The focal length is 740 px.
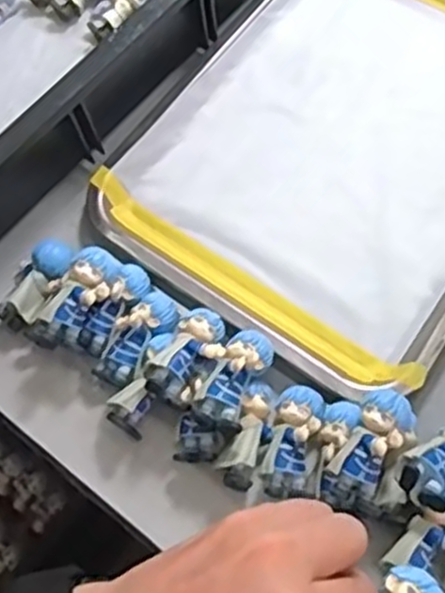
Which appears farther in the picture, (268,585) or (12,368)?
(12,368)

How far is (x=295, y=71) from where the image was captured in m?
0.55

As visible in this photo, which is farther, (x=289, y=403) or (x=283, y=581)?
(x=289, y=403)

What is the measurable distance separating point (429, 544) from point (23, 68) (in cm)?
44.8

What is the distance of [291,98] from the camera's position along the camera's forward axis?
545mm

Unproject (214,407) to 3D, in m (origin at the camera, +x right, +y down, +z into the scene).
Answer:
(-0.004, 0.061, 0.437)

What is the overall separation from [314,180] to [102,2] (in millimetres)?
234

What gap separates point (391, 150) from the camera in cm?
52.1

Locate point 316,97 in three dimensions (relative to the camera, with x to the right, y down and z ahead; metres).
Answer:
(0.071, -0.150, 0.543)

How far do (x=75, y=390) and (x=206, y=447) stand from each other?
99mm

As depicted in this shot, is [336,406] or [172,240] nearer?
[336,406]

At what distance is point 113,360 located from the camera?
48.1 cm

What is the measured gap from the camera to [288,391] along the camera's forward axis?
0.45 meters

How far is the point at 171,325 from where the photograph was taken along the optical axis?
0.48 m

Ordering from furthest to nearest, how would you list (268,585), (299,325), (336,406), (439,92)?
(439,92) → (299,325) → (336,406) → (268,585)

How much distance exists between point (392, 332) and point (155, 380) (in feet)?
0.50

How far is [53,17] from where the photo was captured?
59.8 cm

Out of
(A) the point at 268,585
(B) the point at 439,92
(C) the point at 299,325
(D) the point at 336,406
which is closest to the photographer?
(A) the point at 268,585

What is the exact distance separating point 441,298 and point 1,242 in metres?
0.30

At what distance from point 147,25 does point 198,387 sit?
235 millimetres

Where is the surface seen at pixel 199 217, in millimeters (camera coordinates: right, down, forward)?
(-15, -57, 526)

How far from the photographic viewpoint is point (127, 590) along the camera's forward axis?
28.3cm

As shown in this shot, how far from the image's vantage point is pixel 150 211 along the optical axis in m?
0.53
